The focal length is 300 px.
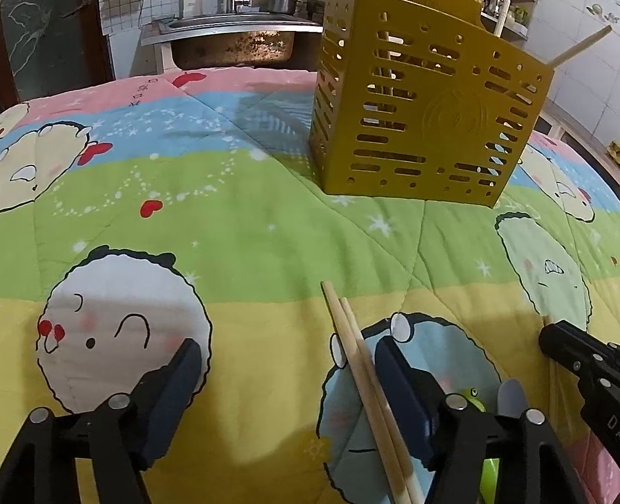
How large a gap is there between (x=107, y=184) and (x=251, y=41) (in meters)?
0.91

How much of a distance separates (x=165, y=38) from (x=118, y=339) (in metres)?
0.88

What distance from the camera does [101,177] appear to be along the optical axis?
0.17 m

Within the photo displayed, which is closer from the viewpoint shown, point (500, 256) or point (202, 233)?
point (202, 233)

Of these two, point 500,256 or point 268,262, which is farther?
point 500,256

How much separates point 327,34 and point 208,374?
0.21 m

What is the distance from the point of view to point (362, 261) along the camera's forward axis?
156 mm

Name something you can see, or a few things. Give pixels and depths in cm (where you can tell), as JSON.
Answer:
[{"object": "steel sink", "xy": [233, 41], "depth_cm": 77.5}, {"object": "quilt", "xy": [188, 212], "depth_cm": 16.1}, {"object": "green frog-handled utensil", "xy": [470, 393]}, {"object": "yellow slotted utensil holder", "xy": [423, 120], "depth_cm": 15.6}]

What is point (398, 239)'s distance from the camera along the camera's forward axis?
17.0 centimetres

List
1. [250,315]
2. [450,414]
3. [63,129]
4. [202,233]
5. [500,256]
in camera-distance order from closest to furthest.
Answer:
1. [450,414]
2. [250,315]
3. [202,233]
4. [500,256]
5. [63,129]

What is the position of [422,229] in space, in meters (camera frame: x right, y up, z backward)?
(0.071, 0.014, -0.178)

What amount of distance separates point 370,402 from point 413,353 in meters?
0.03

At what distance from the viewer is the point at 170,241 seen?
0.15 meters

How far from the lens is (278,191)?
180 millimetres

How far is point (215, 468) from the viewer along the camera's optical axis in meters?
0.09

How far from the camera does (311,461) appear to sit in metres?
0.09

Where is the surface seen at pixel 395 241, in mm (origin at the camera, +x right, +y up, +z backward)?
(49, 6, -169)

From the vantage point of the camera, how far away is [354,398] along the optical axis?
0.365 feet
